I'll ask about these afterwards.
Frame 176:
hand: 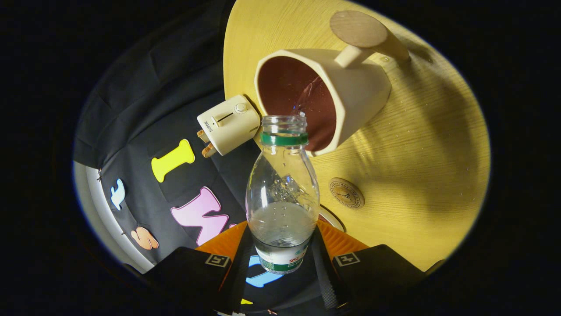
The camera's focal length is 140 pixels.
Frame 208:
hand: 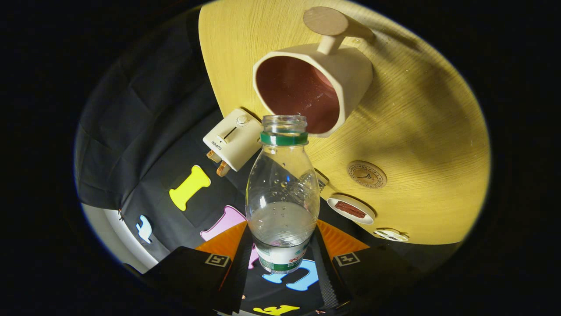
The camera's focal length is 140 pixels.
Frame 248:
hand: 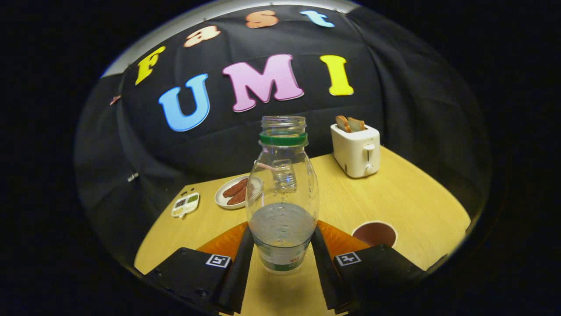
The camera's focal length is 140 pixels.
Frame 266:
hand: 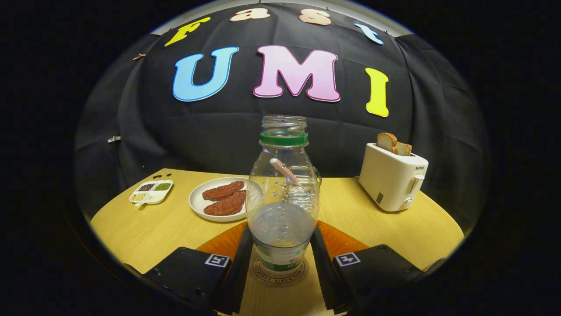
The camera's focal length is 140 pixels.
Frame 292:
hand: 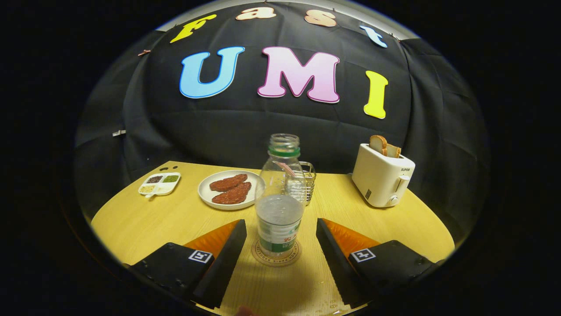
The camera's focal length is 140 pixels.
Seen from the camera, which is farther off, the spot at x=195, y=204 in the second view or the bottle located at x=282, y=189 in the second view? The spot at x=195, y=204 in the second view.
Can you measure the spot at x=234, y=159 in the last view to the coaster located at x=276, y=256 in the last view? 515 mm.
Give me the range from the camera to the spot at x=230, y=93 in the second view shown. 417 mm.
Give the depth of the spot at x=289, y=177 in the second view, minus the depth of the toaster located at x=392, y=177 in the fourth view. -184 mm.
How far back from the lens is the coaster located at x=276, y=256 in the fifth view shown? 195 mm.
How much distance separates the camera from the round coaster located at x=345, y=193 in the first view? 331 mm.
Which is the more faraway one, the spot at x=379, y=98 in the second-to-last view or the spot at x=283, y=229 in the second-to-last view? The spot at x=379, y=98 in the second-to-last view.
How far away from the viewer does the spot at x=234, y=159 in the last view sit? 619 mm.
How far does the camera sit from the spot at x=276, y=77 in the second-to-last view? 460 mm.
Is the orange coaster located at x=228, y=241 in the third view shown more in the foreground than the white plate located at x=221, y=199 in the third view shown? Yes.
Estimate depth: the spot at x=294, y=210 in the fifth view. 146 mm.
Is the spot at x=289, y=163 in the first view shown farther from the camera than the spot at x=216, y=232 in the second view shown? No.
